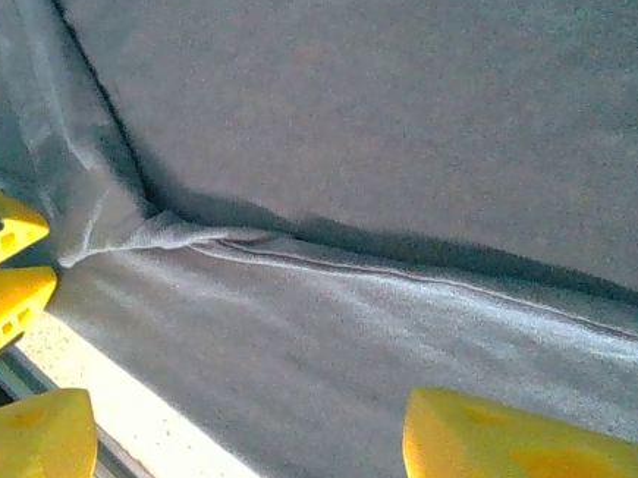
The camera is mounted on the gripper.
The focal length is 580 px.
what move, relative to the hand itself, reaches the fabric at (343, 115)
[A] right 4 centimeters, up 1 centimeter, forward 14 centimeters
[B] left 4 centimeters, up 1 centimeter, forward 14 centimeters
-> A
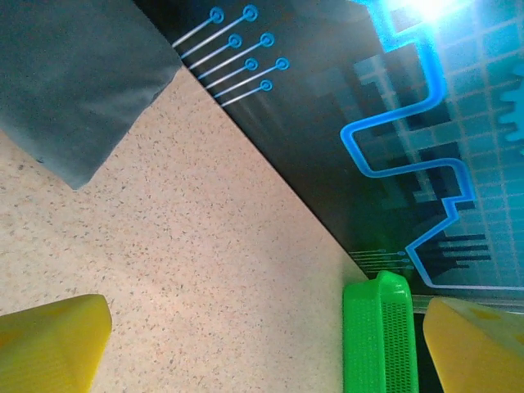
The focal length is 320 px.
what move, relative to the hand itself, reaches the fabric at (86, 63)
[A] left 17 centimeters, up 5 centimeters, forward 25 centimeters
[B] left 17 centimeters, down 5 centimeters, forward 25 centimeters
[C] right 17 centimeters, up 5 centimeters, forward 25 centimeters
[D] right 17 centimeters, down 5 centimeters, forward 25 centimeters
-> A
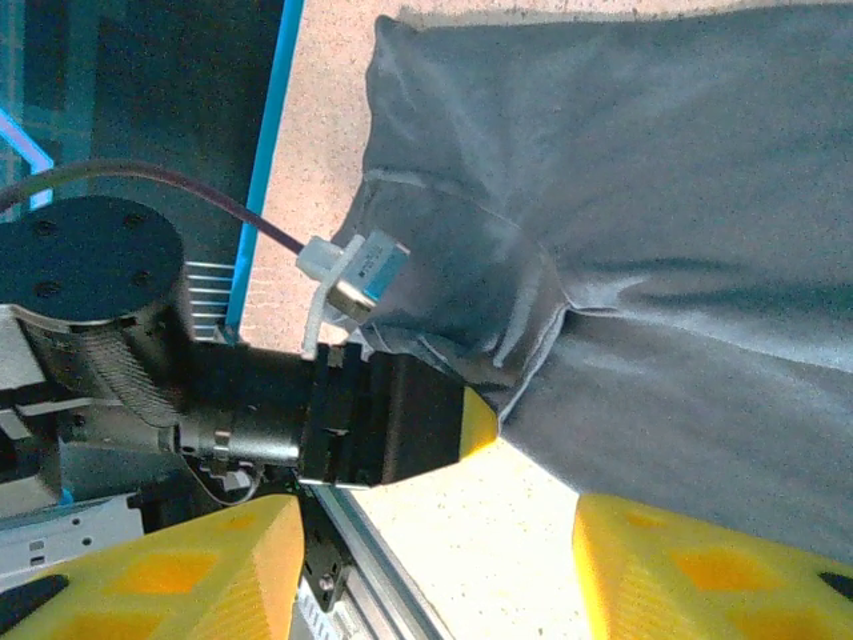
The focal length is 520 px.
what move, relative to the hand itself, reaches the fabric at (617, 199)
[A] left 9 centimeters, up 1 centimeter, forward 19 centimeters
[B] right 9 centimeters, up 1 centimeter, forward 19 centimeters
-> B
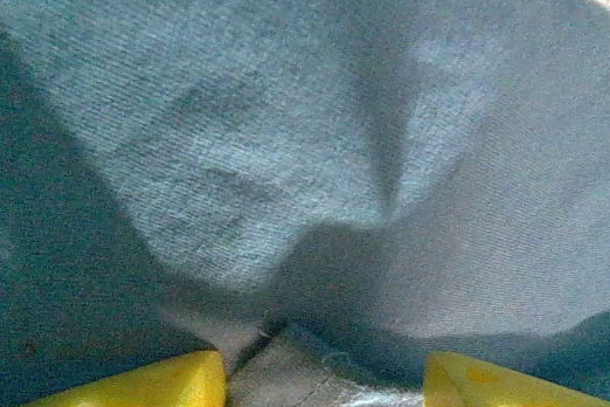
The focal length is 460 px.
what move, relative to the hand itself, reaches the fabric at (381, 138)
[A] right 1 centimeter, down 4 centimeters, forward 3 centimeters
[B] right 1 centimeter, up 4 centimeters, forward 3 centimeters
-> B
